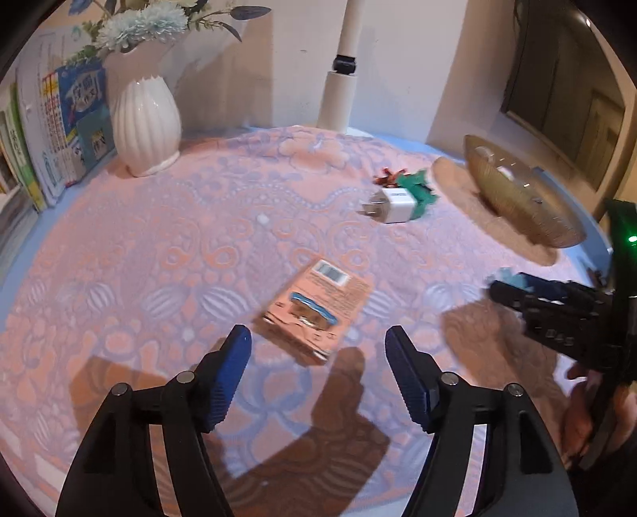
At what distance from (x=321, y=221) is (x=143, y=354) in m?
0.170

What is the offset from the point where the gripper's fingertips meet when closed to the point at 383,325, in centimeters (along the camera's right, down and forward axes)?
(4.3, 0.4, 1.9)

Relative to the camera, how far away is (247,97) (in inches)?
13.49

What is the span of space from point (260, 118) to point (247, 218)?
0.968 feet

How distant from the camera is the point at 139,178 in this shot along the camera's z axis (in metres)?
0.223

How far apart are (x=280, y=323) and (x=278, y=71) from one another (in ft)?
1.342

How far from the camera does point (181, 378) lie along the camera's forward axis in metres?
0.069

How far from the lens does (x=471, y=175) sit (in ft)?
0.941

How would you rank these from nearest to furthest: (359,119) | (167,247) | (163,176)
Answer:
(167,247) → (163,176) → (359,119)

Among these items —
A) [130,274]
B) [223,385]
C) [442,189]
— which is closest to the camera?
[223,385]

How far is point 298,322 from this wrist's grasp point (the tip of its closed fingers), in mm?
11

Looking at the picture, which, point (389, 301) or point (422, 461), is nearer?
point (422, 461)

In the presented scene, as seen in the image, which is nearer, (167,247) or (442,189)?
(167,247)

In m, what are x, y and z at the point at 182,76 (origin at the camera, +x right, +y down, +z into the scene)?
(-0.229, -0.326, 0.279)

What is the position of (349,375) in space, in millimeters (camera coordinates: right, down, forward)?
(19, 61, 125)

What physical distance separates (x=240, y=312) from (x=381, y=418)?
0.102 meters

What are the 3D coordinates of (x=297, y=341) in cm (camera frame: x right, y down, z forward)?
(-1.0, 4.2, 13.1)

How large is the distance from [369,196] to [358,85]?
0.910ft

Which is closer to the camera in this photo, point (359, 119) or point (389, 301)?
point (389, 301)

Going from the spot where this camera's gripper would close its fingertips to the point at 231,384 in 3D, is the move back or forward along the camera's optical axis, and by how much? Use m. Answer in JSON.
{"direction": "back", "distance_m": 0.046}

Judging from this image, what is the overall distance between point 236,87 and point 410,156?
0.316 m

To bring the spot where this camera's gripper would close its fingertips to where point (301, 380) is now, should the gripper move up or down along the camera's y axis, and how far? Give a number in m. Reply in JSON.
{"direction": "down", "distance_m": 0.027}

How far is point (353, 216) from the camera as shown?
0.218 metres

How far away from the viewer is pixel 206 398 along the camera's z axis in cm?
6.5

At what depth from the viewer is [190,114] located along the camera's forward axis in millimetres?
340

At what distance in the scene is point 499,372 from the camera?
5.07 inches

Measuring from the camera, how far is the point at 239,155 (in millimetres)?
269
